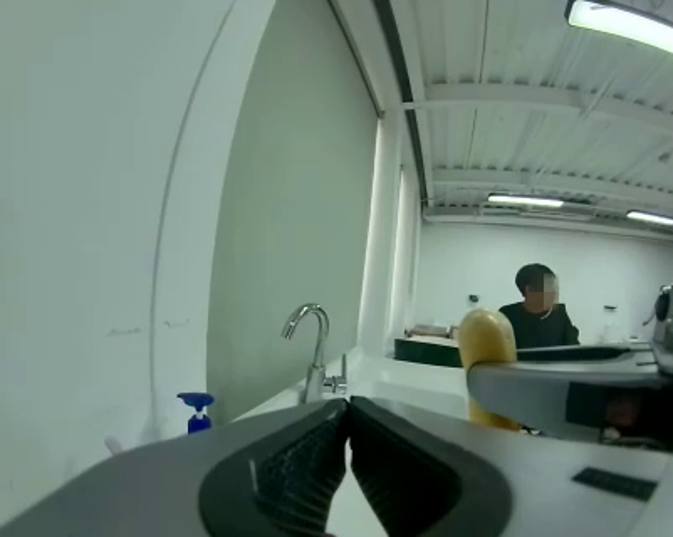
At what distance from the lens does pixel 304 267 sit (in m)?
1.012

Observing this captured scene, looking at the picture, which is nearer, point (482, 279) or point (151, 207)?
point (151, 207)

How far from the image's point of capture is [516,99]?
1.554 meters

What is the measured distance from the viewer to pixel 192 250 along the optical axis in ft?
1.095

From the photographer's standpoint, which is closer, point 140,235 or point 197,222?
point 140,235

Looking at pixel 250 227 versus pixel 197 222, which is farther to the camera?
pixel 250 227

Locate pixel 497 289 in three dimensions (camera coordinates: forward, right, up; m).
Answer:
(3.966, 2.827, -0.355)

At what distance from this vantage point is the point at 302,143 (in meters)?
0.923

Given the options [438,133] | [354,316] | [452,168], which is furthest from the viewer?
[452,168]

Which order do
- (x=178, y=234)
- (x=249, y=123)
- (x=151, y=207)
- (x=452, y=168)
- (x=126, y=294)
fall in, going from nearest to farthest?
(x=126, y=294), (x=151, y=207), (x=178, y=234), (x=249, y=123), (x=452, y=168)

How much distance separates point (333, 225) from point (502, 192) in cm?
343.2

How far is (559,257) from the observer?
3.590m

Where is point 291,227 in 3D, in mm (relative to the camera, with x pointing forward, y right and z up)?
(903, -163, 149)

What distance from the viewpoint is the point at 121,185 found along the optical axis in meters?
0.236

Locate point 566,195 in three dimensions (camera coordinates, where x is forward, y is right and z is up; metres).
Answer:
(3.087, 3.624, 1.201)

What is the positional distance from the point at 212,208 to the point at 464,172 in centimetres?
360.5

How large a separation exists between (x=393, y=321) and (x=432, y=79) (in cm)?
236.7

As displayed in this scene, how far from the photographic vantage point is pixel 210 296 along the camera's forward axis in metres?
0.584

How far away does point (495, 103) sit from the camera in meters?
1.643

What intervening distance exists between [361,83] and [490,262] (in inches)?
148.50

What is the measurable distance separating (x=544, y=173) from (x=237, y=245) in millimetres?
3906

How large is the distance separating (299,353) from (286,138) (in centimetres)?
82.3

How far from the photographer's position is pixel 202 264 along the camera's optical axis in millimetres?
350
